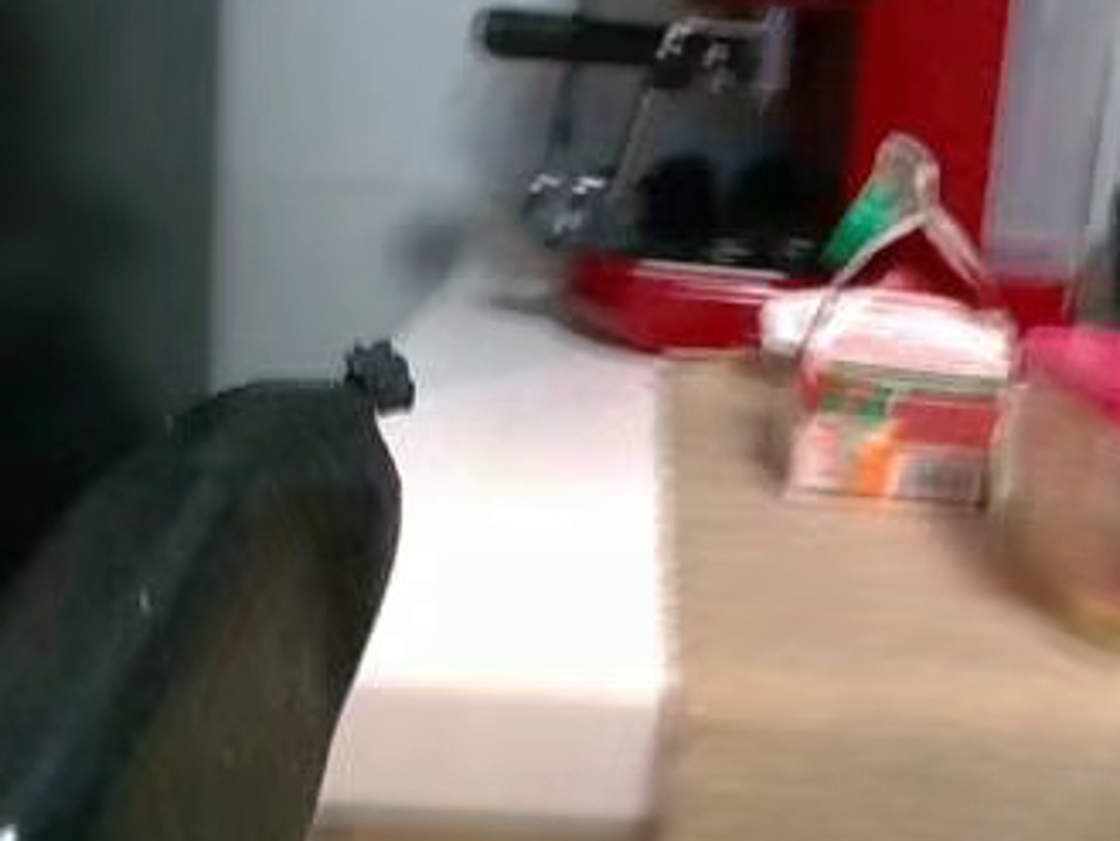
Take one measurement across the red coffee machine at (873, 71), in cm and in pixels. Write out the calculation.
True size ~ 32.5 cm
Endpoints: (487, 11), (1106, 108)
Apparent size = sqrt((1106 - 487)**2 + (108 - 11)**2) = 627 px
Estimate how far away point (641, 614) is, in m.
0.36
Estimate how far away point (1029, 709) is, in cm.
32.0
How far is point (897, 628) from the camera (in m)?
0.36
